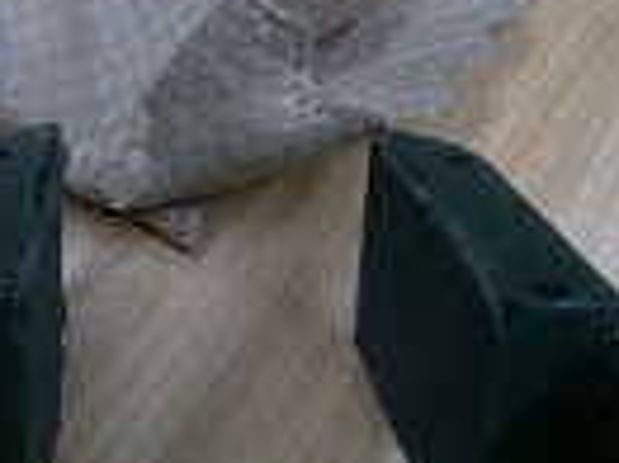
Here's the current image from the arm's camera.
The straight-line distance between the surface at x=7, y=300 and the surface at x=375, y=21 is 7.2 cm.
The surface at x=394, y=7 lies at a distance from the surface at x=238, y=63 of about 3.0 cm.
The surface at x=399, y=7 and the surface at x=7, y=271 sit about 7.4 cm from each other.
Depth-wise, of the surface at x=238, y=63 and the surface at x=7, y=271, the nearer is the surface at x=7, y=271.
The surface at x=7, y=300 is at a depth of 6.6 cm.
